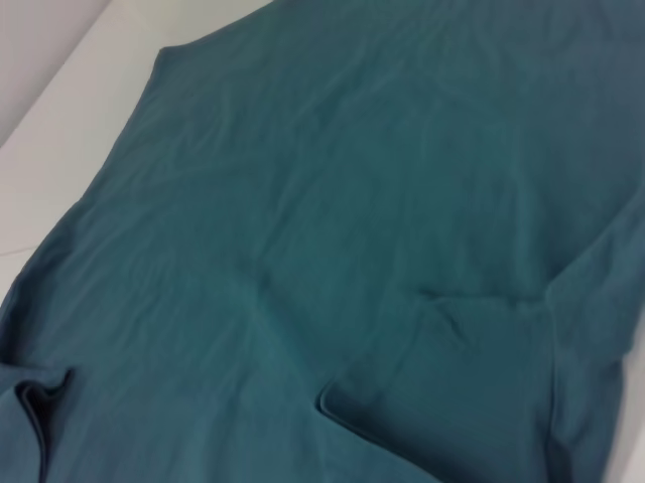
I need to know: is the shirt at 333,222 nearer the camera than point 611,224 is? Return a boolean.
False
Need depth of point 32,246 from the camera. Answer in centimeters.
58.6
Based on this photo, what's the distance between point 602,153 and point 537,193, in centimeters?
3.5
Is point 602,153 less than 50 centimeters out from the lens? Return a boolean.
True
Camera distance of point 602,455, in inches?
8.2
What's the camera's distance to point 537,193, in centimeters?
29.7
